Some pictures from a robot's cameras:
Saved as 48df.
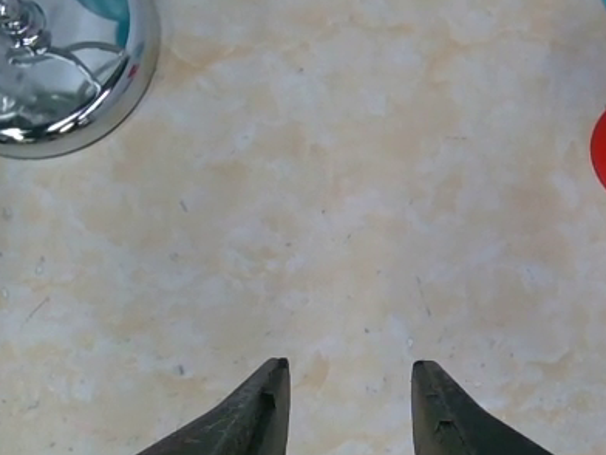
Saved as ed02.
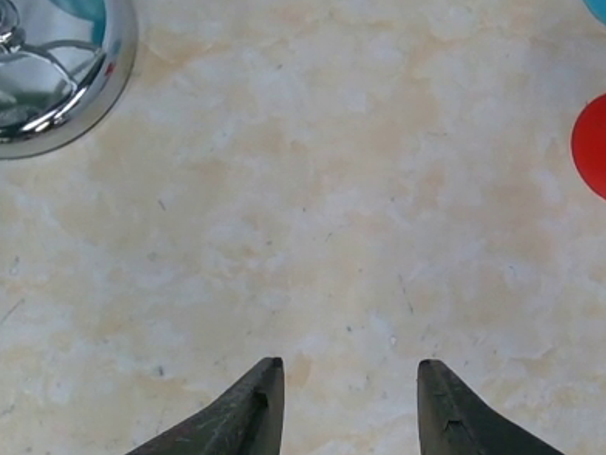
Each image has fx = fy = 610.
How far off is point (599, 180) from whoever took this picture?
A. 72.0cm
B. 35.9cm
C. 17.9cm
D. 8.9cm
B. 35.9cm
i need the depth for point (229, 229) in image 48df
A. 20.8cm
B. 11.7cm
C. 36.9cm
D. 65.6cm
C. 36.9cm
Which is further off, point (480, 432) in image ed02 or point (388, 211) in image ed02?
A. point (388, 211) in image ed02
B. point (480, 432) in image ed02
A. point (388, 211) in image ed02
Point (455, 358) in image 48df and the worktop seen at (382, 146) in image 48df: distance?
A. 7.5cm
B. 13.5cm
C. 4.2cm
B. 13.5cm
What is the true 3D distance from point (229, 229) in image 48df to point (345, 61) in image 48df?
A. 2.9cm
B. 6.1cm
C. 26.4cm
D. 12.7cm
D. 12.7cm
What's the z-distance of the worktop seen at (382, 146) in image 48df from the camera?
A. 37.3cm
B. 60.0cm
A. 37.3cm
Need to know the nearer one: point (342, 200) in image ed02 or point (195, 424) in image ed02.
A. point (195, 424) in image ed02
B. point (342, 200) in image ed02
A. point (195, 424) in image ed02
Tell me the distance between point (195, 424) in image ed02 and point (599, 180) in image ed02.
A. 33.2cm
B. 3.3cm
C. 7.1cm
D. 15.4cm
A. 33.2cm
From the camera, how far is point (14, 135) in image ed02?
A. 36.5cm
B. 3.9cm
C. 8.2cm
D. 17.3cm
A. 36.5cm
